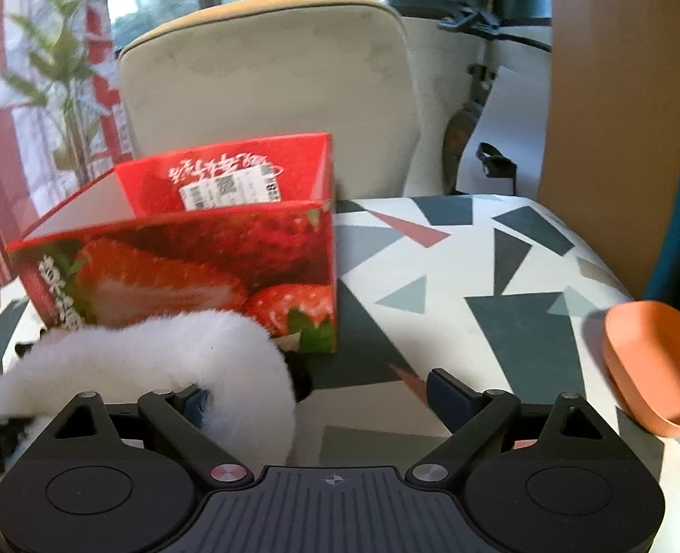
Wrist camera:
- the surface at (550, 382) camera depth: 22.2 cm
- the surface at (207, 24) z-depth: 31.0 cm
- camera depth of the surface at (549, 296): 30.9 cm
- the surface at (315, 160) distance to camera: 39.5 cm
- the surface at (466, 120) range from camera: 130.8 cm
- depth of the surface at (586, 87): 36.0 cm
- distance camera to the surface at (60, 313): 24.4 cm
